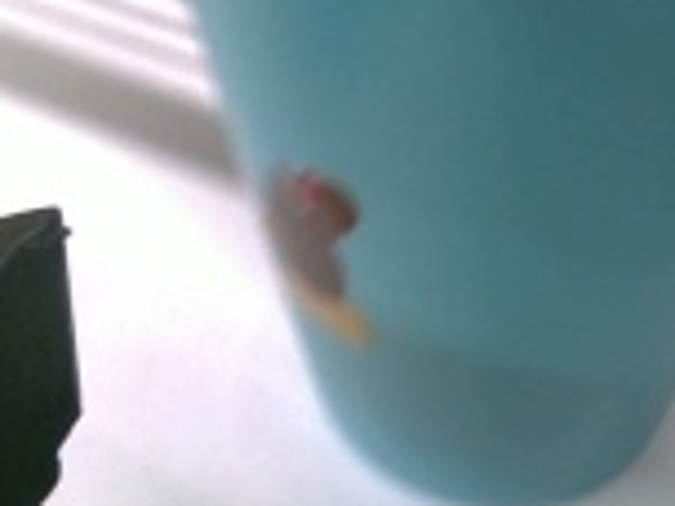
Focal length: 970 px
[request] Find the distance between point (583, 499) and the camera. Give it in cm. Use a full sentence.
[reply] Point (583, 499) is at a depth of 16.8 cm.
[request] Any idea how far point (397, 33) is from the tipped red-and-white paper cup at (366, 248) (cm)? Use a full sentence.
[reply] I can't answer that: there isn't a tipped red-and-white paper cup in the photo.
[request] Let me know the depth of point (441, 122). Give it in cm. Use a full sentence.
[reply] The camera sees point (441, 122) at a depth of 9.3 cm.
